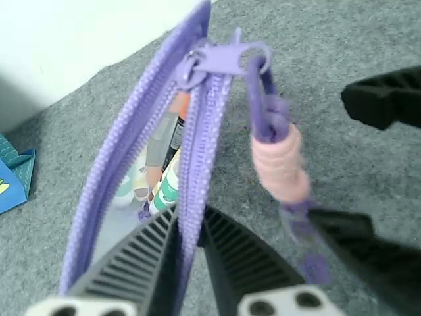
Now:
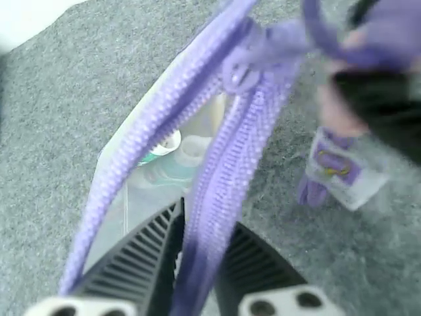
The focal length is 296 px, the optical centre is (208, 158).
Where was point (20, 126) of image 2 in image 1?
[56, 174]
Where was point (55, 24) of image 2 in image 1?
[89, 83]
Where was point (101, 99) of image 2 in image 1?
hidden
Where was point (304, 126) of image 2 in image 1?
[313, 172]
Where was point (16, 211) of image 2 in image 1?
[50, 253]
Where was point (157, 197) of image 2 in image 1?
hidden
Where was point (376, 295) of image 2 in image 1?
out of view
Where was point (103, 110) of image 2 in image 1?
hidden
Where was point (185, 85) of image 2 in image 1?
moved
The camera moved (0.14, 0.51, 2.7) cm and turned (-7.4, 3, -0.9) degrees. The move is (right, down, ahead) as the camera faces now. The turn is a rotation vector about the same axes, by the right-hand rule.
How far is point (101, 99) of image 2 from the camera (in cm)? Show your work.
In image 1: hidden, so can't triangulate
Depth ≈ 31.4 cm
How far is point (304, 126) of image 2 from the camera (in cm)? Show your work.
In image 1: (313, 172)
Lens distortion: small
Corrected for the turn = (313, 172) rotated by (7.4, -3, 0.9) degrees = (296, 135)
Shift in y = 135 − 126 = 9 px, too small to triangulate
Depth ≈ 23.1 cm
